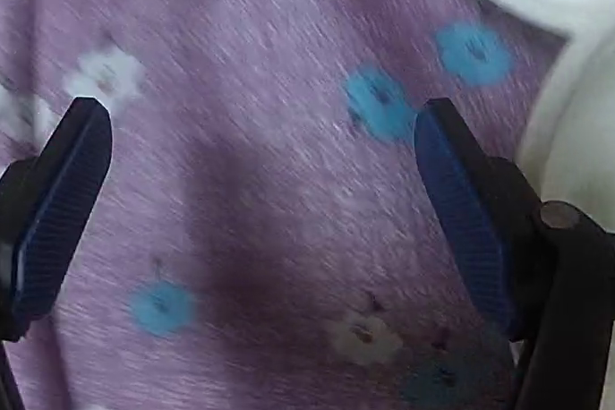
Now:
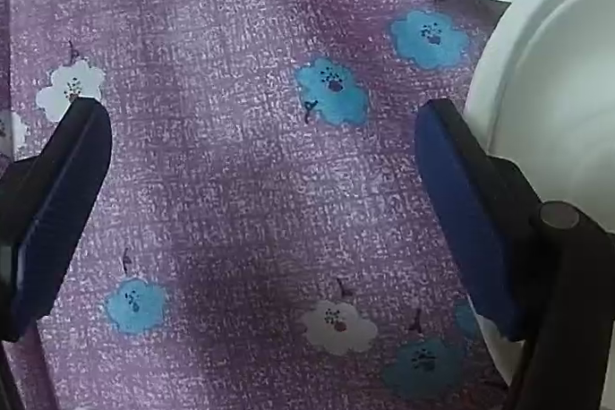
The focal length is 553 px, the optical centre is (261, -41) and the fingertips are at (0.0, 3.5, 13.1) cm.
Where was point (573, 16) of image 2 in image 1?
out of view
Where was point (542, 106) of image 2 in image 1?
[586, 144]
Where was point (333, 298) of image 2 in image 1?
[362, 311]
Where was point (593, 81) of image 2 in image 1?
out of view
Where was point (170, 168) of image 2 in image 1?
[205, 169]
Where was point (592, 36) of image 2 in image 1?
out of view
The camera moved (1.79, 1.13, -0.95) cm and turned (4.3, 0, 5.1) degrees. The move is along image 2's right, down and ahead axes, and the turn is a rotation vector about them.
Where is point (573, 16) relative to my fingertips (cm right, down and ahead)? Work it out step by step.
In image 1: out of view, so can't triangulate
Depth by eye ≈ 14.2 cm
Right of the camera ≈ 9.1 cm
Down from the camera ≈ 1.7 cm
From the fingertips = (right, down, depth) - fingertips = (9.1, 1.7, 14.2) - (0.0, 3.5, 13.1) = (9.1, -1.8, 1.1) cm
Is that point where the fingertips would close? no
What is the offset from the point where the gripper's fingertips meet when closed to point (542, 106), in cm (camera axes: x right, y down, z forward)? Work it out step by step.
In image 1: (586, 144)
Lens distortion: too large to triangulate
Depth by eye ≈ 15.0 cm
Right of the camera ≈ 8.6 cm
Down from the camera ≈ 4.5 cm
From the fingertips = (right, down, depth) - fingertips = (8.6, 4.5, 15.0) - (0.0, 3.5, 13.1) = (8.6, 1.0, 1.9) cm
Is that point where the fingertips would close? no
